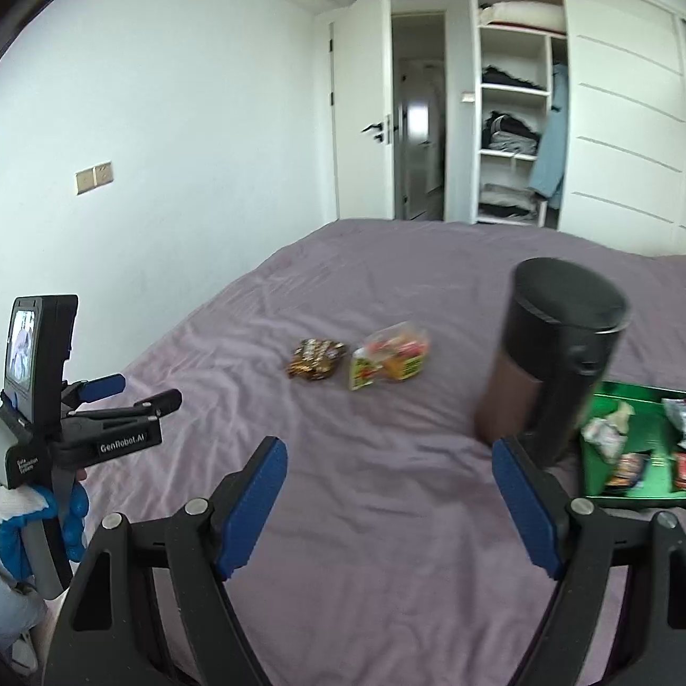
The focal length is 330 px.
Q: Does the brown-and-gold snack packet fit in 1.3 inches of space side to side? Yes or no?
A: No.
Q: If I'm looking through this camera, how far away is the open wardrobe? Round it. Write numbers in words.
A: Fifty inches.
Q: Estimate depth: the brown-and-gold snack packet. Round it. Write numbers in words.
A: Twenty inches.
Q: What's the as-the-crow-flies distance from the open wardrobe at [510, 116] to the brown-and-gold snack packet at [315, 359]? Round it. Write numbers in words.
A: Sixty-six inches.
